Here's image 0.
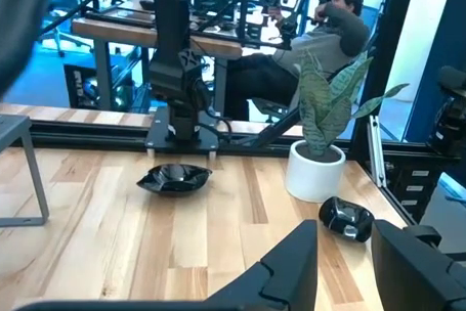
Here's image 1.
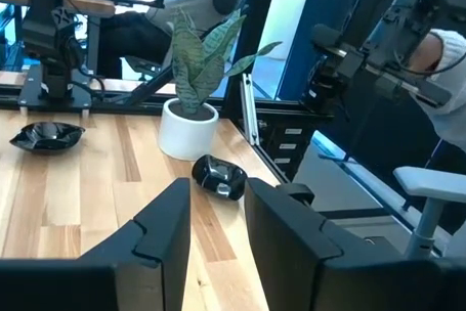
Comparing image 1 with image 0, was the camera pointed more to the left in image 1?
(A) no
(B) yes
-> (A) no
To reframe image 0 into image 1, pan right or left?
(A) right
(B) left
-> (A) right
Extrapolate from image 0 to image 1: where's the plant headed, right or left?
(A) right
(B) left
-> (B) left
